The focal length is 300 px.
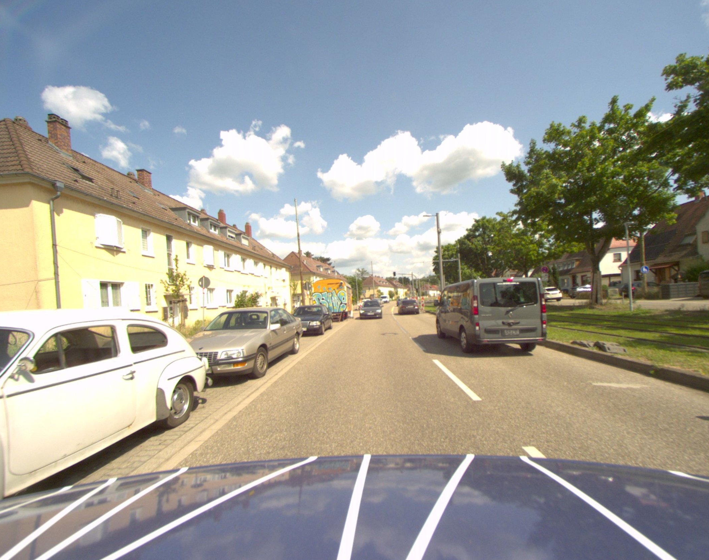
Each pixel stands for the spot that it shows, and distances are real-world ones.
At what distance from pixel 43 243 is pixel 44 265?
0.80m

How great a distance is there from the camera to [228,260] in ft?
84.2

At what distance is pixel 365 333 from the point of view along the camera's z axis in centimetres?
1477

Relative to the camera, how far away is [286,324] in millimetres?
8796

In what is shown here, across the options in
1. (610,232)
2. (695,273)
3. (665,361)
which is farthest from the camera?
(695,273)

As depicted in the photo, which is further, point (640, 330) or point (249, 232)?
point (249, 232)

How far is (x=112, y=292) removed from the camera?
1448cm

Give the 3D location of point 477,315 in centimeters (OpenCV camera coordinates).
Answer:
(279, 82, 671)

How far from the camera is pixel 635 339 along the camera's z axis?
8888 millimetres

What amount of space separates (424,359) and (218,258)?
1971 centimetres

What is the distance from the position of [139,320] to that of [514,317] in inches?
659

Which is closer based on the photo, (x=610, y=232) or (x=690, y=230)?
(x=610, y=232)

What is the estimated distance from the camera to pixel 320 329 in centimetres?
1329

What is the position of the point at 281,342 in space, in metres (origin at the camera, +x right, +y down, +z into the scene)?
(-1.80, 1.57, 7.51)

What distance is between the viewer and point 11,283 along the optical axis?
11.4 metres

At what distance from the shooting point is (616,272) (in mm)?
39204

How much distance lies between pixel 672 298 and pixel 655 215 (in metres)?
8.48

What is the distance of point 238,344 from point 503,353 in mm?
5424

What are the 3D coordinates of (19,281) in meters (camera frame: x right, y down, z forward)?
(-11.73, 0.09, 11.29)

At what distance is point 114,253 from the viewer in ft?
47.6

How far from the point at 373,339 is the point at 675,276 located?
28750 mm

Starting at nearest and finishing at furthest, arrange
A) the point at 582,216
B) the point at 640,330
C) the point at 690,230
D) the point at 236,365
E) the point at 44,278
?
the point at 236,365, the point at 640,330, the point at 44,278, the point at 582,216, the point at 690,230

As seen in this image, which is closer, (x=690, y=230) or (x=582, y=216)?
(x=582, y=216)
